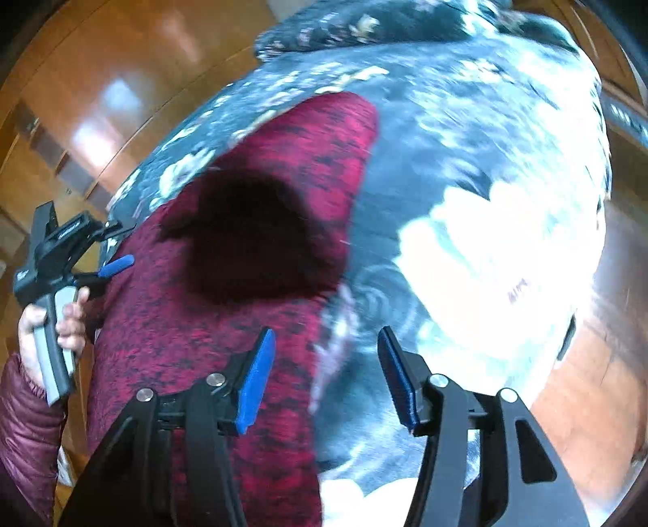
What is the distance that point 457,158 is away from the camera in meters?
0.190

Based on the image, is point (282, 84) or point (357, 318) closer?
point (357, 318)

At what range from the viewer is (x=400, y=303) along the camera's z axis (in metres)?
0.147

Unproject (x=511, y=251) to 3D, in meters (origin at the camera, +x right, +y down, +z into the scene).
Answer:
(0.138, -0.015, 0.145)

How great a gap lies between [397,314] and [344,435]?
82mm

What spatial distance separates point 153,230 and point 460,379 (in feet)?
1.421

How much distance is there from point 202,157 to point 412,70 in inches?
18.19

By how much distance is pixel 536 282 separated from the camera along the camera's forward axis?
0.138 metres

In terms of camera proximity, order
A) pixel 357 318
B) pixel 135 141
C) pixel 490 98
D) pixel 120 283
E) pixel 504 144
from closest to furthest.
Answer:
pixel 357 318 < pixel 504 144 < pixel 490 98 < pixel 120 283 < pixel 135 141

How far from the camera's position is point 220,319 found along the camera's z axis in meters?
0.173

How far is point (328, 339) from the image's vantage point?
0.153 metres

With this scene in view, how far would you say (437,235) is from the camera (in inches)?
6.27

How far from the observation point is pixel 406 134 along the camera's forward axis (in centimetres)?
22.6

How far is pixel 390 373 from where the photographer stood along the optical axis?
0.092 metres

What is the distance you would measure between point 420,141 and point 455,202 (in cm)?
9.2

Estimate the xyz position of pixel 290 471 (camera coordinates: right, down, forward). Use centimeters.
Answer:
(-1.8, 10.7, 10.0)

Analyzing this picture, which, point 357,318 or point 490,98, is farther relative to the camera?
point 490,98

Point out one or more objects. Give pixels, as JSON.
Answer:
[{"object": "puffy maroon sleeve", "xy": [24, 426]}, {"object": "long red panel", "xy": [316, 134]}]
